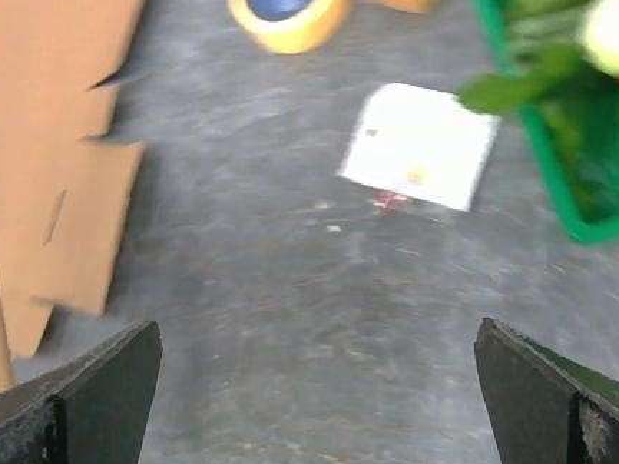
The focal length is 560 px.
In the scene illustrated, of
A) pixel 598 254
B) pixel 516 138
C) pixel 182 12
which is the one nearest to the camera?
pixel 598 254

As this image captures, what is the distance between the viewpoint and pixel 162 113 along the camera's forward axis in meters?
0.594

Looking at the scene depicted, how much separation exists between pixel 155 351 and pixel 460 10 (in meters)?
0.446

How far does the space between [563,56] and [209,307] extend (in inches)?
13.70

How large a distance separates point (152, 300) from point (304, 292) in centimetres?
15.8

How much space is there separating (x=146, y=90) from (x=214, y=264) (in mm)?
218

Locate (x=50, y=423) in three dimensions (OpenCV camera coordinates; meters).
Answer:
(-0.042, 0.031, 0.089)

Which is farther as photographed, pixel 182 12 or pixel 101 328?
pixel 182 12

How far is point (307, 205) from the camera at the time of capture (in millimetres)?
503

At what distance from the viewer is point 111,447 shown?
0.375 ft

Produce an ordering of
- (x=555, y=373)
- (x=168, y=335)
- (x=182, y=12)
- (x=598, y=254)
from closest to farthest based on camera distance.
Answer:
(x=555, y=373), (x=598, y=254), (x=168, y=335), (x=182, y=12)

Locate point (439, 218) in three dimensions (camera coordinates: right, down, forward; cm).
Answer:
(10.5, -1.1, 45.4)

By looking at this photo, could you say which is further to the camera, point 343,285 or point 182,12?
point 182,12

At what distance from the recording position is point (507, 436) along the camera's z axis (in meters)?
0.123

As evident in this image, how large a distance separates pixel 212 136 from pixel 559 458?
1.655 feet

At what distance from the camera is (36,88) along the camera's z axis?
0.676 metres

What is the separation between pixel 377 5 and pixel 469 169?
0.626 ft

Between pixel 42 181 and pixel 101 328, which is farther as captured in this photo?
pixel 42 181

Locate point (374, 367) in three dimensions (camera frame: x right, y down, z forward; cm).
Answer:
(5.2, 10.9, 44.2)

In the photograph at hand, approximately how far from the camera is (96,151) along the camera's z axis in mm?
614

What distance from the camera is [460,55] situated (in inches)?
19.03

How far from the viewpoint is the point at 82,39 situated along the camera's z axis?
666 mm

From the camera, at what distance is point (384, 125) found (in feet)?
1.567
